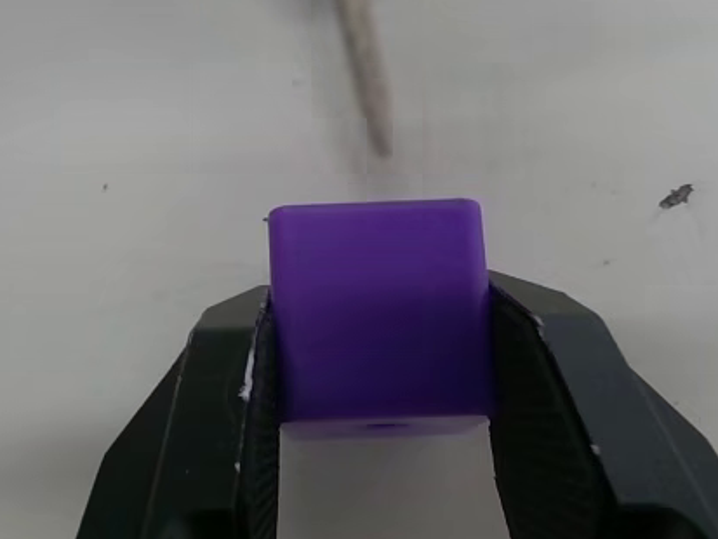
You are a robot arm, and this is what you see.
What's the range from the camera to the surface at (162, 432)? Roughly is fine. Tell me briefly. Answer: The surface at (162, 432) appears at a camera distance of 65 mm.
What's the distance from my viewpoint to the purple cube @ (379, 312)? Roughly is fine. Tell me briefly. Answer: The camera is separated from the purple cube @ (379, 312) by 85 mm.
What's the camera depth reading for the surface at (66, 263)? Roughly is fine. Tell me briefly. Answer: The surface at (66, 263) appears at a camera distance of 106 mm.
